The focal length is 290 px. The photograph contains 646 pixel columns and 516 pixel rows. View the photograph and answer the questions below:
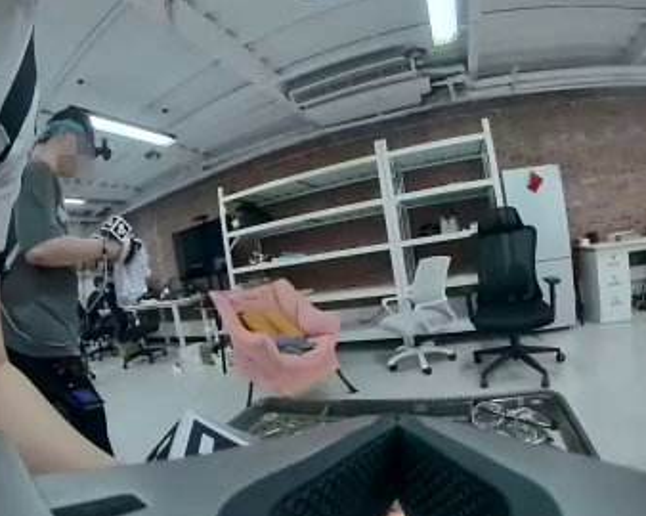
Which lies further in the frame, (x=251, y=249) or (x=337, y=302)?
(x=251, y=249)

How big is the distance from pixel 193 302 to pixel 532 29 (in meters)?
4.57

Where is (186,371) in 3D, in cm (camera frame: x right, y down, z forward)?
(-137.2, 107.9, 272.7)

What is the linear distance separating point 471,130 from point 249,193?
7.403 feet

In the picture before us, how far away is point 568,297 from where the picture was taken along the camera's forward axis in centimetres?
170.6

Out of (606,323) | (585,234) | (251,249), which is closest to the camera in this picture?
(606,323)

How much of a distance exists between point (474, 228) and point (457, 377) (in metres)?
1.17

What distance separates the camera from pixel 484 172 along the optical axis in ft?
7.55

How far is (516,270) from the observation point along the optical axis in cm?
156.9

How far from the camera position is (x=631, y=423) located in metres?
0.65

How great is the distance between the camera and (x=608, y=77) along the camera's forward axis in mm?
1563

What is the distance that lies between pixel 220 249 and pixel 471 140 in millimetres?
2801

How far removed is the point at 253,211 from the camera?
3.13m

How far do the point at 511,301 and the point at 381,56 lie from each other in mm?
2139

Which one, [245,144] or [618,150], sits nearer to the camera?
[618,150]

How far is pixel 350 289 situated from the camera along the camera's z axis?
9.334ft

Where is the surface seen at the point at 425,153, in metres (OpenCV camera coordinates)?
(0.813, -0.878, 2.213)

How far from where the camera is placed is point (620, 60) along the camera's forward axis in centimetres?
157.6

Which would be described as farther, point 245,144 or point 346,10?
point 245,144

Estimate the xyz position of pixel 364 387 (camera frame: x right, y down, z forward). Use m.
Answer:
(0.236, 0.824, 1.736)

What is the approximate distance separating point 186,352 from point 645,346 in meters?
4.00

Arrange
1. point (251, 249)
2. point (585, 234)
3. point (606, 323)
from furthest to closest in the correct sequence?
point (251, 249)
point (585, 234)
point (606, 323)

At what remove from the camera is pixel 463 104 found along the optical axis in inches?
96.02
